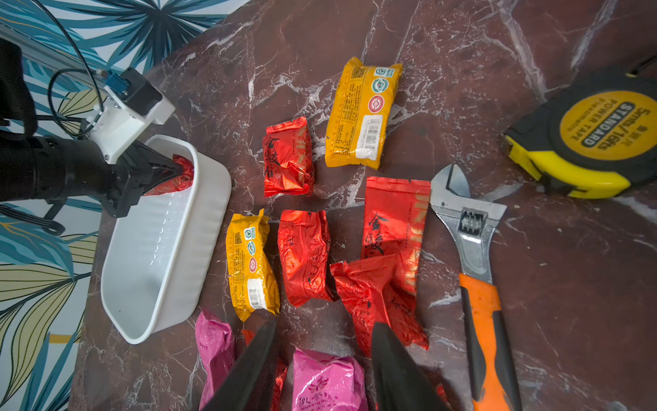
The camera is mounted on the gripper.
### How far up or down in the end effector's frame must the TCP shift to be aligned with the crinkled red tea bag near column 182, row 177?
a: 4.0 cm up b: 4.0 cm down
b

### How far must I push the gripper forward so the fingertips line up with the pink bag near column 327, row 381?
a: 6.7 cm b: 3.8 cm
b

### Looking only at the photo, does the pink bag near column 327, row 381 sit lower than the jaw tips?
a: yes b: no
a

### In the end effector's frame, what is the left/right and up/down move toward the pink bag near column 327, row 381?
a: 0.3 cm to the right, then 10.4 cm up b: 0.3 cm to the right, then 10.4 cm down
b

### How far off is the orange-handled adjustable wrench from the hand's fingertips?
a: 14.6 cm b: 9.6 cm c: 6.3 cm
a

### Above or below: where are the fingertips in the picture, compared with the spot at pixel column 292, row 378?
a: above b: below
a

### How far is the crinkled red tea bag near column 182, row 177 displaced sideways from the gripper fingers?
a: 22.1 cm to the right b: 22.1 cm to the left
b

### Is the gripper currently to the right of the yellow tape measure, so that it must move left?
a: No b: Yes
a

